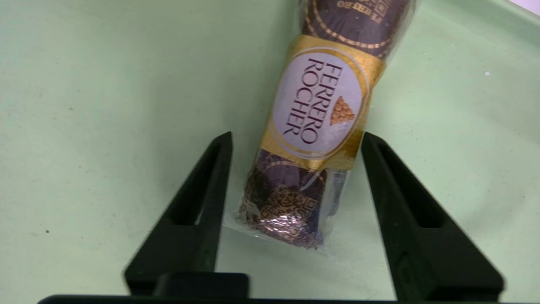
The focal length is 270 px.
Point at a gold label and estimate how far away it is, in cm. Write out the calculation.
Pixel: (332, 73)
Endpoints: (302, 166), (341, 44)
Size in the image = sqrt((341 - 302)^2 + (166 - 44)^2) = 128 px
Physical size: about 4.3 cm
Depth = focal length * physical size / size in the image = 270 * 4.3 / 128 = 9.1 cm
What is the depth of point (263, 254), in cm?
14.1
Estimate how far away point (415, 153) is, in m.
0.132
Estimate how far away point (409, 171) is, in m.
0.099
